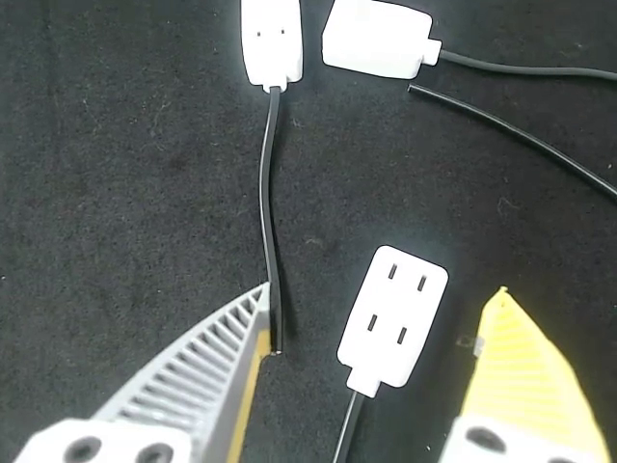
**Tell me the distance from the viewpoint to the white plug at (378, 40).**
20.4 centimeters

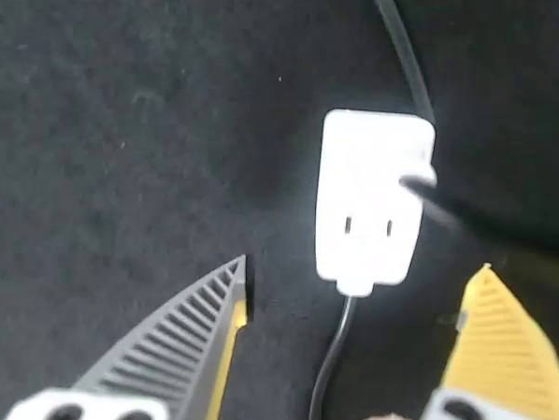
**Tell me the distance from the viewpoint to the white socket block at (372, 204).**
12.3 centimeters

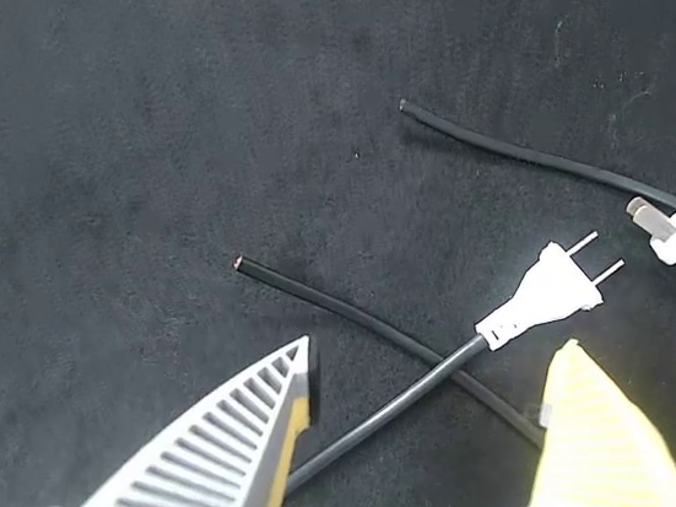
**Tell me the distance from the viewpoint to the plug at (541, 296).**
17.8 centimeters

